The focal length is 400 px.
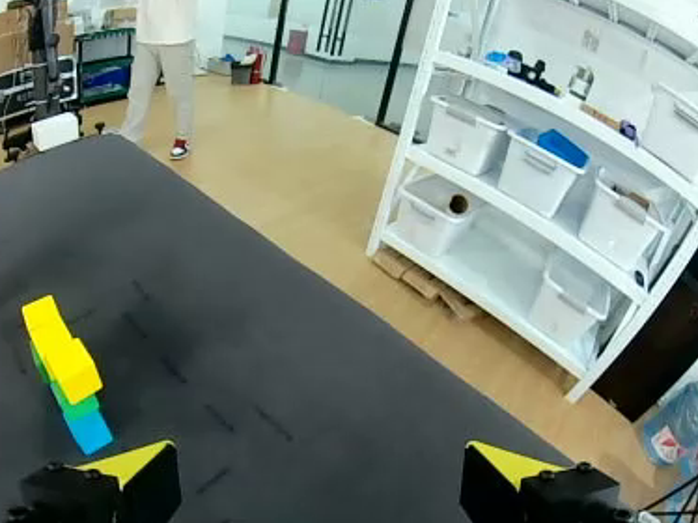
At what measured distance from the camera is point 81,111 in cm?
250.3

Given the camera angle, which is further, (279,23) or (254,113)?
(279,23)

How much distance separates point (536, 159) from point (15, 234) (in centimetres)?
138.3

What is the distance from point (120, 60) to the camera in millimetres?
2662

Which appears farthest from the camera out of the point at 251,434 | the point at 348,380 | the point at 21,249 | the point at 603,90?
the point at 603,90

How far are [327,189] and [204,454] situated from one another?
200.9cm

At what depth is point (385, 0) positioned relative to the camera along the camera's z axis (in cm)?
280.5

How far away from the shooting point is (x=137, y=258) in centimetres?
44.4

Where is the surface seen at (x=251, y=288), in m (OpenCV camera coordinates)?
(-0.113, 0.030, 0.447)

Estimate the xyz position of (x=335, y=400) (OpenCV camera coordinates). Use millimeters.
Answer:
(-13, 128, 350)

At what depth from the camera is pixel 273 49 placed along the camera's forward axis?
140.17 inches

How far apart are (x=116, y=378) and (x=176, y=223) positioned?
26.5 centimetres

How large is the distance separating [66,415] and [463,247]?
1.674 meters

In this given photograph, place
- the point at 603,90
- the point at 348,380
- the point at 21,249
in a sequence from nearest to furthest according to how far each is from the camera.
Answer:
the point at 348,380
the point at 21,249
the point at 603,90

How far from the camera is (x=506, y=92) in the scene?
1540mm

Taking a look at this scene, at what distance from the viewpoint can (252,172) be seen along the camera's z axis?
2185 millimetres

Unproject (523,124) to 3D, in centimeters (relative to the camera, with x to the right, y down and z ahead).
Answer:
(71.1, -58.0, 144.6)

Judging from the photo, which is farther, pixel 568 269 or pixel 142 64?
pixel 142 64

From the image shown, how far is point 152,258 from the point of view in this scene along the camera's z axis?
0.451m

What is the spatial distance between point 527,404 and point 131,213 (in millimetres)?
1380

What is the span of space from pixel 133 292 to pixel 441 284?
140.0cm

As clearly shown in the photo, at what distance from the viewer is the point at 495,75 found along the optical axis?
121.6 centimetres

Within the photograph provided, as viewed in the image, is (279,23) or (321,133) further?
(279,23)
